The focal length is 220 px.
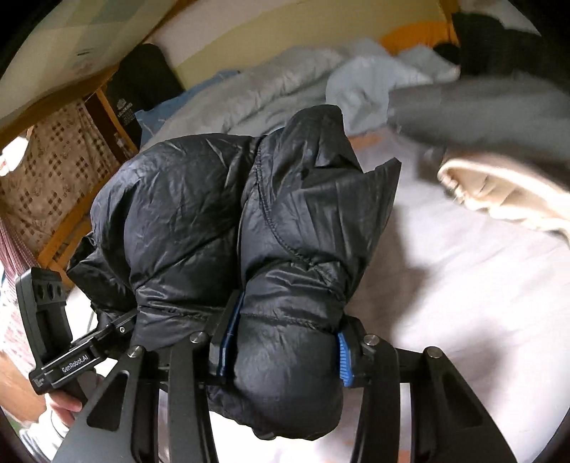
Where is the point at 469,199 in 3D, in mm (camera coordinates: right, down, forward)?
(221, -48, 189)

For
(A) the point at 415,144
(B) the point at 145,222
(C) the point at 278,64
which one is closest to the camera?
(B) the point at 145,222

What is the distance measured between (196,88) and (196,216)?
112.8cm

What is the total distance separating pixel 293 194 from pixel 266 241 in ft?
0.081

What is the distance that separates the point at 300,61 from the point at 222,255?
74.6 cm

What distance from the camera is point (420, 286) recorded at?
16.3cm

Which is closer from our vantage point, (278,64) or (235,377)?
(235,377)

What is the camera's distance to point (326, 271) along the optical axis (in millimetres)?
90

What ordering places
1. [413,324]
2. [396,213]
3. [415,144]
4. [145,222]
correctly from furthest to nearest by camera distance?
[415,144]
[396,213]
[413,324]
[145,222]

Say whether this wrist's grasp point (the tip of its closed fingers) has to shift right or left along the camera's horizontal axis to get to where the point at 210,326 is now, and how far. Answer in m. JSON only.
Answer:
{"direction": "left", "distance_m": 0.033}

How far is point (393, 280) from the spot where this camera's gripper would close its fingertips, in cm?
11.2

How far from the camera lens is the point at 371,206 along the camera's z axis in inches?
3.50

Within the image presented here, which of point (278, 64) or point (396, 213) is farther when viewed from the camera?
point (278, 64)

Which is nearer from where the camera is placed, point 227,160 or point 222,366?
point 222,366

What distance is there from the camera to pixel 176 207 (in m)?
0.112

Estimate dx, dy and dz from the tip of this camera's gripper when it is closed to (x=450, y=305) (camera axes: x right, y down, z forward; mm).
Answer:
(136, 17, 7)

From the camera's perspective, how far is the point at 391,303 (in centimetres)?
16.7

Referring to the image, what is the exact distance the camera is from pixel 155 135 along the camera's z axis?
726mm

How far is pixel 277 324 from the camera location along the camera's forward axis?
0.259ft

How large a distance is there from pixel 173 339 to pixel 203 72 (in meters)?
1.220

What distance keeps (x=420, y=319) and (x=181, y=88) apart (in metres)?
1.340

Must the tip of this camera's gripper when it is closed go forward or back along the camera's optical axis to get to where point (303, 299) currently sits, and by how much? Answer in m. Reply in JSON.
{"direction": "back", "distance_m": 0.046}

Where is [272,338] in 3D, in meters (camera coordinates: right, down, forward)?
(-0.004, 0.037, 0.076)

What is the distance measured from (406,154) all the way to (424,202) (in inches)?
5.26

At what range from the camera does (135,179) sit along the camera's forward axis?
110 mm

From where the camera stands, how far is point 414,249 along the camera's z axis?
0.626ft

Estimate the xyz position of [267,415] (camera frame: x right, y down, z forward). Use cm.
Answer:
(-0.6, 6.6, 6.3)
